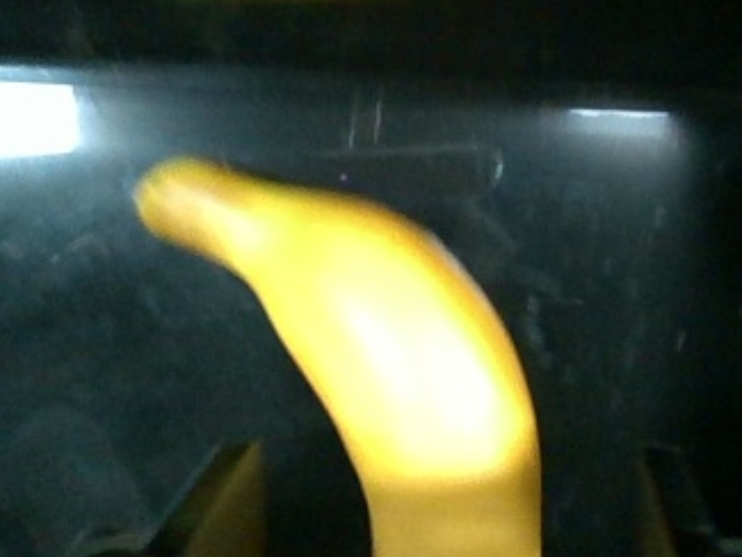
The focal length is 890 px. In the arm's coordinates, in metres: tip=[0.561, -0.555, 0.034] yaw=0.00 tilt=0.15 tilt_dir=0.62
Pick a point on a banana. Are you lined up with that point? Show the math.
Banana: pixel (396, 338)
Going straight down, the gripper lands at: (447, 517)
Gap right in the image ~ -0.009 m
Gap up in the image ~ 0.036 m
Image right, in the arm's axes = (cos(yaw), sin(yaw)) = (cos(0.00), sin(0.00)) = (1.000, 0.000)
Image up, in the arm's axes = (-sin(yaw), cos(yaw)) = (0.000, 1.000)
Move = gap right * image right + gap up * image up = -0.009 * (1.000, 0.000) + 0.036 * (0.000, 1.000) = (-0.009, 0.036) m
Goal = tip + move = (0.561, -0.555) + (-0.009, 0.036) = (0.552, -0.519) m
Length of the move = sqrt((-0.009)**2 + 0.036**2) = 0.037 m
Lined up (within 0.02 m)? 0.037 >= 0.02, so no
